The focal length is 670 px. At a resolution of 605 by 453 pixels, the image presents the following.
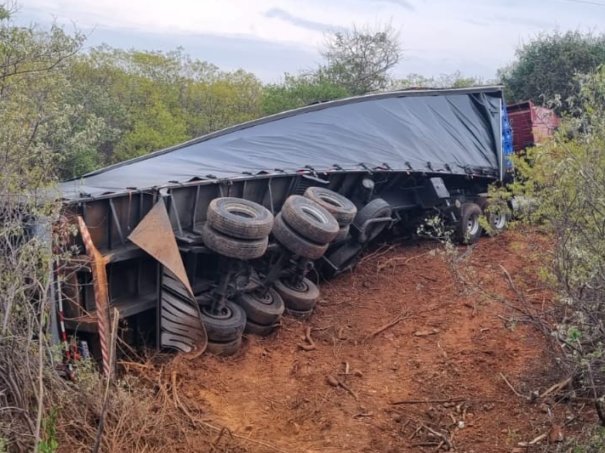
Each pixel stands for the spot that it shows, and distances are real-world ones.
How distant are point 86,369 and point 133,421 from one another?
1.81ft

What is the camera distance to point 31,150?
514 cm

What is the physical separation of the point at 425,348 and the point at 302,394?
5.38 ft

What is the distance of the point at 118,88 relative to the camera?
68.5 ft

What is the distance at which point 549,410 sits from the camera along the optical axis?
5.61 m

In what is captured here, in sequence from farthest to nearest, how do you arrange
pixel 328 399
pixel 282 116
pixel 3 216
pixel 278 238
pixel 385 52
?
pixel 385 52
pixel 282 116
pixel 278 238
pixel 328 399
pixel 3 216

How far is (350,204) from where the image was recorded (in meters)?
8.85

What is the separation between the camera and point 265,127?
1044 centimetres

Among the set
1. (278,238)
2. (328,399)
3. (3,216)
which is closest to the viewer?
(3,216)

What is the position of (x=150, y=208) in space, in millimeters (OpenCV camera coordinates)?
(-1588, -188, 7027)

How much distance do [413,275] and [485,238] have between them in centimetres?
287

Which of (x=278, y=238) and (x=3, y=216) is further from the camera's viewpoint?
(x=278, y=238)

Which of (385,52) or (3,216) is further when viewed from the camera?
(385,52)

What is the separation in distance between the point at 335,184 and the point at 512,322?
4.79 meters

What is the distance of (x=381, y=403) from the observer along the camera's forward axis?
6.26 metres

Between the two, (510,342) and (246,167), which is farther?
(246,167)

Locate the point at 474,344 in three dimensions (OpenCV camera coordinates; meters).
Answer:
(1.84, 1.27, 7.22)

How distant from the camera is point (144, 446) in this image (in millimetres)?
5157

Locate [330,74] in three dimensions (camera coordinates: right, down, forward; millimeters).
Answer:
(1089, -5892, 25800)

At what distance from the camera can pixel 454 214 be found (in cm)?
1121

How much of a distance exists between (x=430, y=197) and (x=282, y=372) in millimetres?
4706

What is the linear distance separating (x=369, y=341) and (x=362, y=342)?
0.08 m

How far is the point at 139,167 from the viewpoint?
28.1 ft
